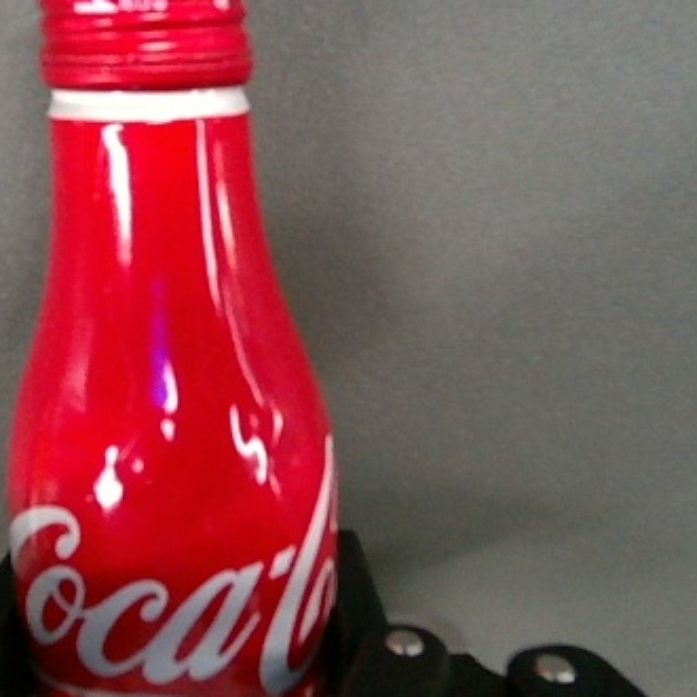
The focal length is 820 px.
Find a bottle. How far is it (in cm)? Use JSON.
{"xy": [174, 478], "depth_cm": 10.6}
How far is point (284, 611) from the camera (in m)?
0.113
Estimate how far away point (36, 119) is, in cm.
13.6
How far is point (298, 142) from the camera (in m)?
0.139
